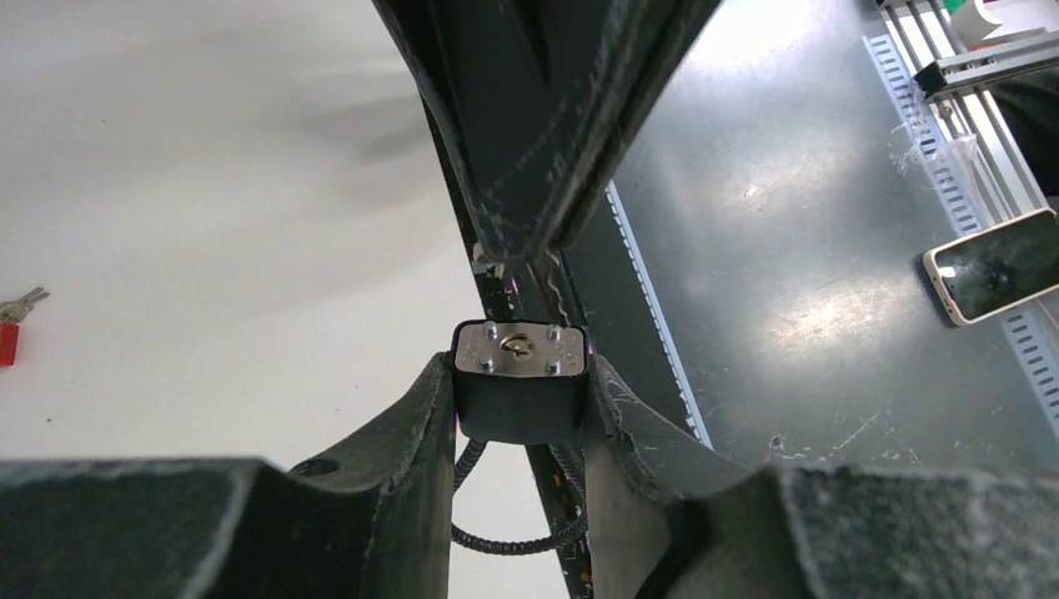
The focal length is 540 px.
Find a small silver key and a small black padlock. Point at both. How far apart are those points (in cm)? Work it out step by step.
Small silver key: at (16, 308), depth ≈ 40.4 cm
Small black padlock: at (520, 361), depth ≈ 12.8 cm
Difference in the image plane ≈ 39.0 cm
Depth difference = 40.4 - 12.8 = 27.6 cm
Straight-line distance = √(difference in the image plane² + depth difference²) = √(39.0² + 27.6²) = 47.8 cm
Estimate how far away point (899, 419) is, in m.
0.49
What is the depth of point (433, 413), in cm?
10.1
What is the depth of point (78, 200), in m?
0.43
